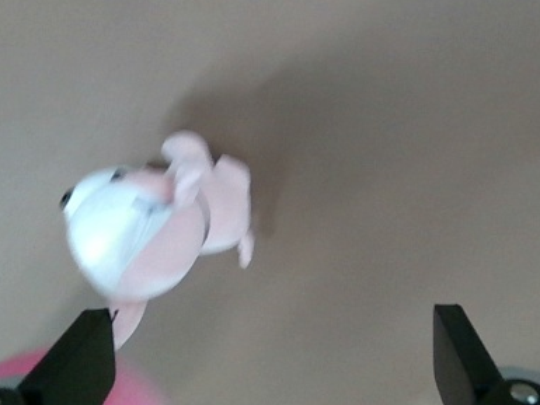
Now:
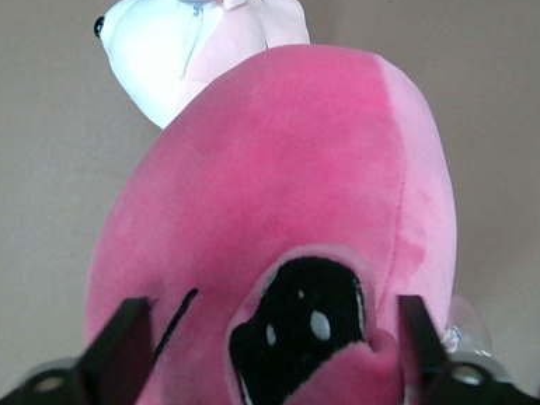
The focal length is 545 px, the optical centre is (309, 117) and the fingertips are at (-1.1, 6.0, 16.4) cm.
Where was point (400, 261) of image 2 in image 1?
out of view
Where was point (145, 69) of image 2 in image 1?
[95, 252]
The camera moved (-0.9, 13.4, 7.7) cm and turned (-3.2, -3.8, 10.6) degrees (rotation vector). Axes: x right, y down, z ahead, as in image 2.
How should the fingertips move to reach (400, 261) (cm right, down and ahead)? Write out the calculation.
Match in image 1: out of view, so can't triangulate
Depth by eye ≈ 15.0 cm
Right of the camera = (x - centre x) × depth / focal length = (400 - 309) × 15.0 / 545 = 2.5 cm
Down from the camera = (y - centre y) × depth / focal length = (261 - 117) × 15.0 / 545 = 4.0 cm
From the fingertips = (right, down, depth) - fingertips = (2.5, 4.0, 15.0) - (-1.1, 6.0, 16.4) = (3.6, -2.0, -1.4) cm
Would closing now pinch that exact spot? no
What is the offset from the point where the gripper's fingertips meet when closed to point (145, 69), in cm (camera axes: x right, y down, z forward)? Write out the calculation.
Match in image 1: (95, 252)
Lens distortion: small
Without the rotation = (95, 252) rotated by (3.2, 3.8, -10.6) degrees = (163, 250)
Parallax in y = 250 - 69 = 181 px
Pixels from centre = 250 - 117 = 133 px
Depth = (focal length × move down - pixels from centre × move ahead) / parallax = (545 × 13.4 - 133 × 7.7) / 181 = (7303 - 1024.1) / 181 = 6278.9 / 181 = 34.7 cm
Right of the camera = (x - centre x) × depth / focal length = (145 - 309) × 34.7 / 545 = -10.4 cm
Down from the camera = (y - centre y) × depth / focal length = (69 - 117) × 34.7 / 545 = -3.1 cm
From the fingertips = (right, down, depth) - fingertips = (-10.4, -3.1, 34.7) - (-1.1, 6.0, 16.4) = (-9.3, -9.1, 18.3) cm
Would closing now pinch that exact spot? no
